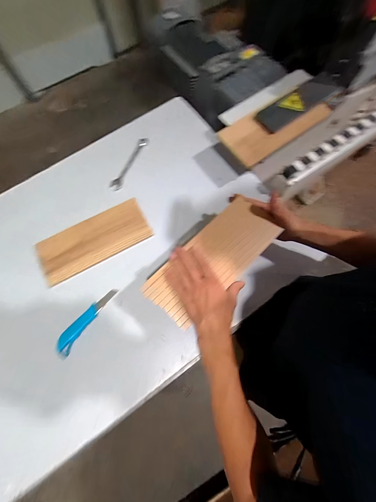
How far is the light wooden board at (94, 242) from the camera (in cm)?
59.3
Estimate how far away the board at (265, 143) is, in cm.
60.1
